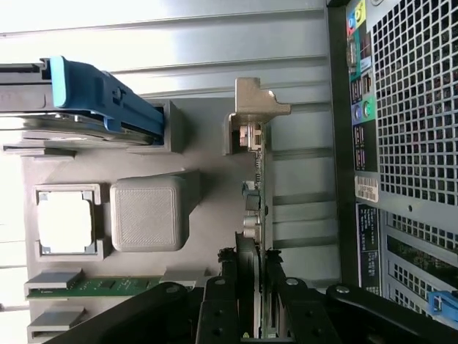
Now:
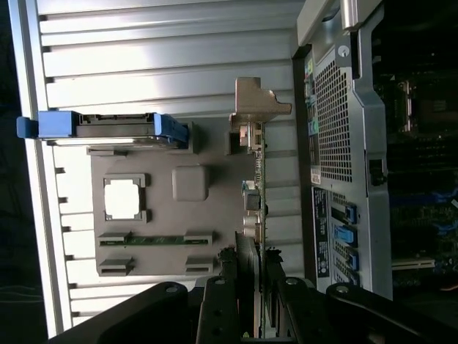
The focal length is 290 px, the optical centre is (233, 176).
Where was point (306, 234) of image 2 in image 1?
[347, 272]
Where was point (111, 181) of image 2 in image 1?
[48, 195]
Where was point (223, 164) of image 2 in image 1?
[220, 167]
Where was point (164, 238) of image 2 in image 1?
[131, 281]
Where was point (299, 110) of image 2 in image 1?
[337, 86]
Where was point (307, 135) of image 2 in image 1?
[350, 124]
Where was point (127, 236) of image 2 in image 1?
[73, 279]
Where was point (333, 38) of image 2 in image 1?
out of view
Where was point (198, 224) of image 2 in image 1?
[184, 258]
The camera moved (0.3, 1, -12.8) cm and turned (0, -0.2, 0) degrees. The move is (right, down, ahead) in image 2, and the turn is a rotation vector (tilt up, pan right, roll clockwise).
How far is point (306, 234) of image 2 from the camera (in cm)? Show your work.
In image 1: (347, 272)
Lens distortion: small
Without the rotation = (347, 272) rotated by (0, 0.2, 0) degrees = (348, 272)
Disparity in x = 348 - 306 = 42 px
Pixels from centre = 348 - 233 = 115 px
Depth = (focal length * move right - pixels from centre * move ahead) / disparity = (290 * 0.3 - 115 * (-12.8)) / 42 = (87 - (-1472)) / 42 = 1559 / 42 = 37.1 cm
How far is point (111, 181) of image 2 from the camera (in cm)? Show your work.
In image 1: (48, 195)
Lens distortion: small
Without the rotation = (48, 195) rotated by (0, 0.2, 0) degrees = (49, 195)
Disparity in x = 49 - 111 = -62 px
Pixels from centre = 49 - 233 = -184 px
Depth = (focal length * move right - pixels from centre * move ahead) / disparity = (290 * 0.3 - (-184) * (-12.8)) / (-62) = (87 - 2355.2) / (-62) = -2268.2 / (-62) = 36.6 cm
